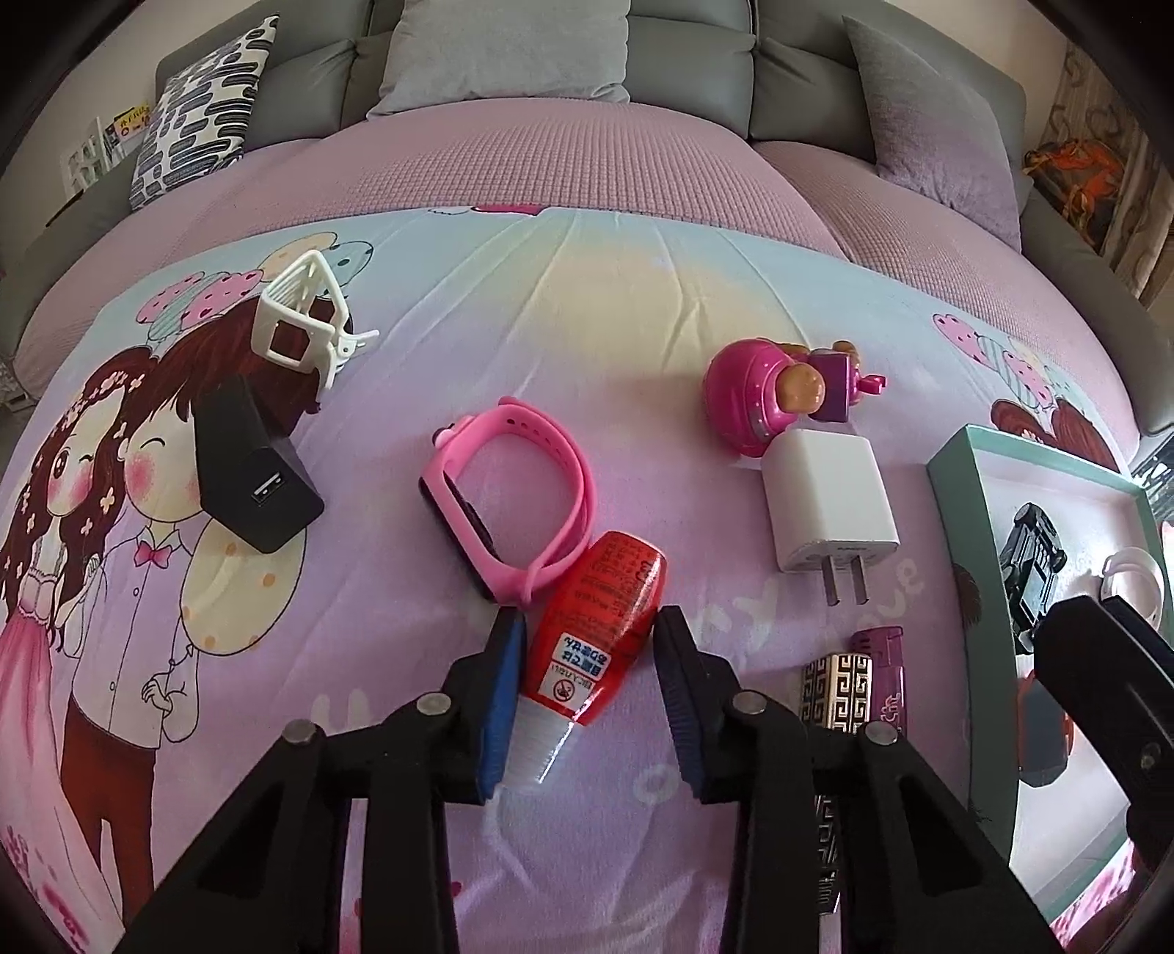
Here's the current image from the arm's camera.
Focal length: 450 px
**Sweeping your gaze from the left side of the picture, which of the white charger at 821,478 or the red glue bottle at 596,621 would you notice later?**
The white charger

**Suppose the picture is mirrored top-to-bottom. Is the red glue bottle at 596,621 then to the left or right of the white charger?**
Left

